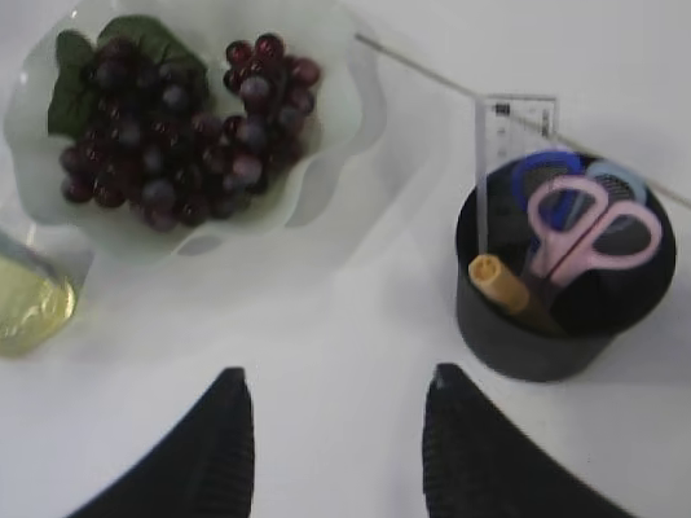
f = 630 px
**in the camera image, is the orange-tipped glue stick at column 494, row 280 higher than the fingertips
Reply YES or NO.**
YES

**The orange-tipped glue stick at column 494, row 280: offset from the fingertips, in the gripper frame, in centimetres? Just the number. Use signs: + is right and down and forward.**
6.0, 3.2, 10.4

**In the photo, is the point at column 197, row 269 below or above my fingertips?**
above

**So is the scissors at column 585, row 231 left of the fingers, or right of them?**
right

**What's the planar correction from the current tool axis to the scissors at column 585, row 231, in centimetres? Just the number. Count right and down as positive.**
10.2, 2.5

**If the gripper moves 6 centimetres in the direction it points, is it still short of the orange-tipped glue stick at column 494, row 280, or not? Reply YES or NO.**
YES

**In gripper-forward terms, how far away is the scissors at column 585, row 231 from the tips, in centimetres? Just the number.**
13.3

